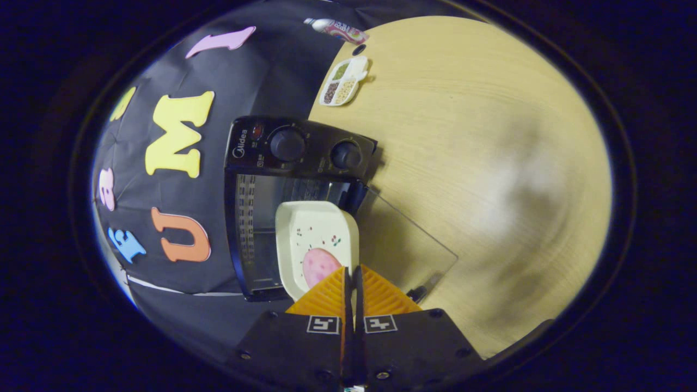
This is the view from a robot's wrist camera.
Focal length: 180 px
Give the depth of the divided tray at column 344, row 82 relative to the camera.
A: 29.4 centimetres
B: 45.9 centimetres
A
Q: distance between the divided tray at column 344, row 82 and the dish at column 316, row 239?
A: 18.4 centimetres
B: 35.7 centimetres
B
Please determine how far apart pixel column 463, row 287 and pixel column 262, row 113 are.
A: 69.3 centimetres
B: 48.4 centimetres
A
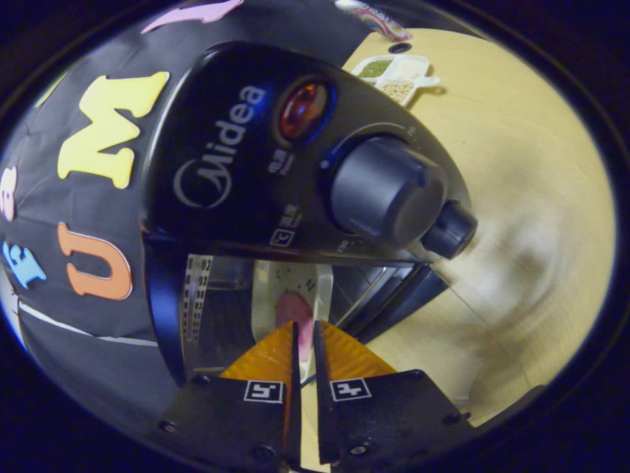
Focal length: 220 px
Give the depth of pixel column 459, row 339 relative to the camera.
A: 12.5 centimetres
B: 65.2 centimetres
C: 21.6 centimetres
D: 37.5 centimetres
A
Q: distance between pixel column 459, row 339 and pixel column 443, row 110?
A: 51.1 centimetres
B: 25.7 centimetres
B
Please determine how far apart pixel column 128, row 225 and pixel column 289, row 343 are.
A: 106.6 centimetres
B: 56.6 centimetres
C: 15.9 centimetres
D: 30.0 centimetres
B
